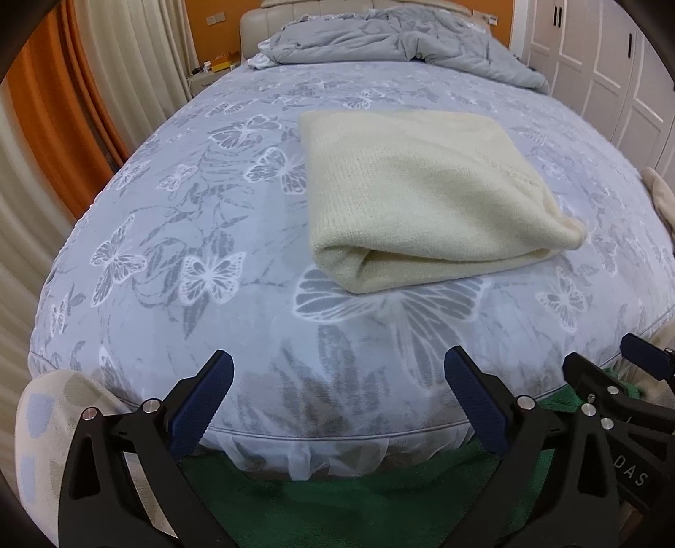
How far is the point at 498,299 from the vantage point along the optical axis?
0.183m

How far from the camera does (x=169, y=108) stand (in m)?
1.213

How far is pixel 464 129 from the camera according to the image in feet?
0.781

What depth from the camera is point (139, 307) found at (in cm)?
19.5

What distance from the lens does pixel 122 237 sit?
0.834 feet

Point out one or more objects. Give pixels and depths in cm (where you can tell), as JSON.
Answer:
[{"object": "cream knitted garment", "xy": [422, 202], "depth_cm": 15.8}, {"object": "crumpled grey duvet", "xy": [401, 38]}, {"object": "butterfly-print bed cover", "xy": [210, 210], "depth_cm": 26.2}]

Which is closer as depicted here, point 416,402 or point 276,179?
point 416,402

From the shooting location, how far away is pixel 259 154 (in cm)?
32.4

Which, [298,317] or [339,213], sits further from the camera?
[298,317]

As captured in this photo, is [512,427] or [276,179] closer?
[512,427]

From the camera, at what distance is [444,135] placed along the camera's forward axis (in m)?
0.208

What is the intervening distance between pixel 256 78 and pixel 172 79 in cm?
116.6

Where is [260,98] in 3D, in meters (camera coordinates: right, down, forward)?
(-0.187, -0.431, 0.510)

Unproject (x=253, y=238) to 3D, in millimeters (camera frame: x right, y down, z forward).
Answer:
(-78, -33, 232)

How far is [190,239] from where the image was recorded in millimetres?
238

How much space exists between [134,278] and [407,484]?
0.308 meters

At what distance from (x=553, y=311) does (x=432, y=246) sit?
0.142 m

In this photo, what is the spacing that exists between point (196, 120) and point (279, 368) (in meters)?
0.604
